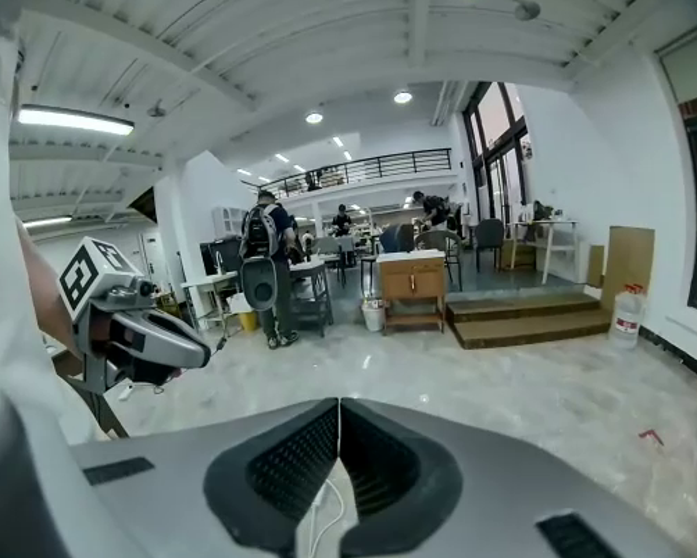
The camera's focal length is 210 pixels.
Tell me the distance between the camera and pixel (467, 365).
The estimated depth of pixel (467, 365) from the camera is 1.31 m.
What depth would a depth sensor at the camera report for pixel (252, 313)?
The photo places pixel (252, 313) at a depth of 2.48 m.
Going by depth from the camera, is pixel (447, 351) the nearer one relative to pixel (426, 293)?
Yes
